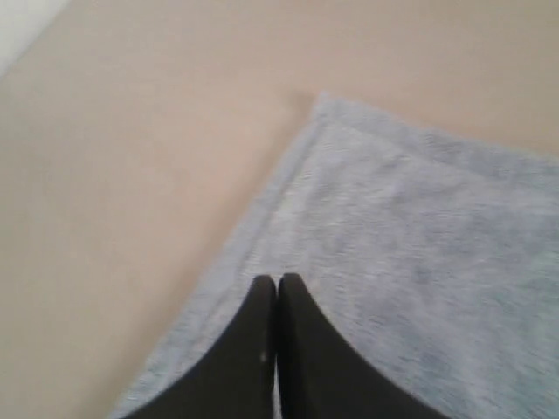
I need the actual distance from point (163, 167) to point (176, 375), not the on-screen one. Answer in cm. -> 16.9
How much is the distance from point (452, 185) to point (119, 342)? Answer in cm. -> 21.5
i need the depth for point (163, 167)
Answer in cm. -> 34.9
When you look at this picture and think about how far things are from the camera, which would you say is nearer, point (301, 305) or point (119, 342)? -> point (301, 305)
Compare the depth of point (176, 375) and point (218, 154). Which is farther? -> point (218, 154)
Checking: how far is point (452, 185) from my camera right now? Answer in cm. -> 23.1
